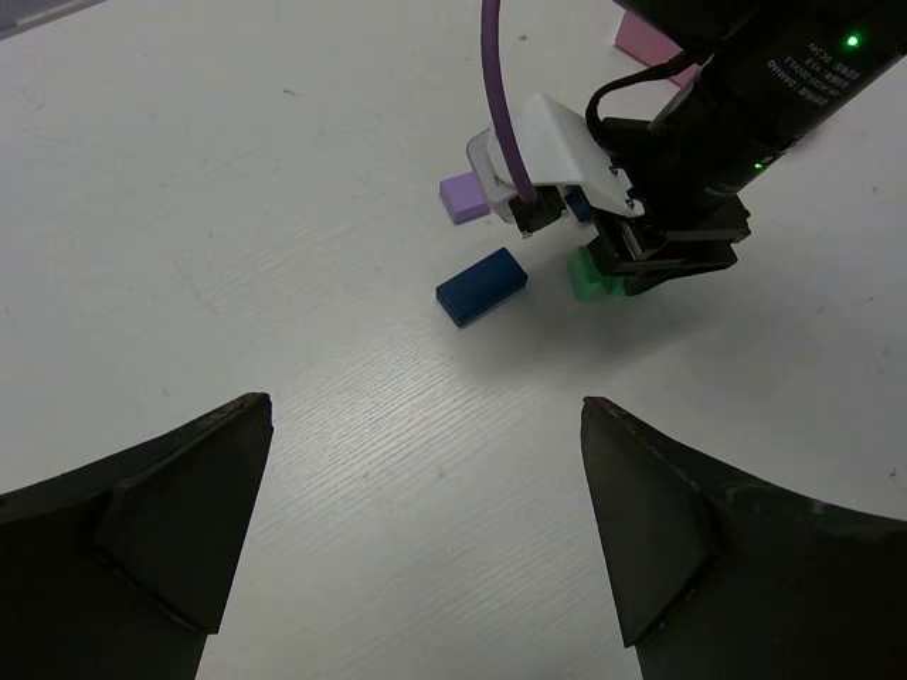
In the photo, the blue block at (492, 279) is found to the right of the gripper.
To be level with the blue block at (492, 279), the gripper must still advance 0.200 meters.
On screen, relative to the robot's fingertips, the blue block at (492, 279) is higher.
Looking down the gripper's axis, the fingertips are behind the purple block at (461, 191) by 0.267 meters.
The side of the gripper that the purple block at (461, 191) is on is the right.
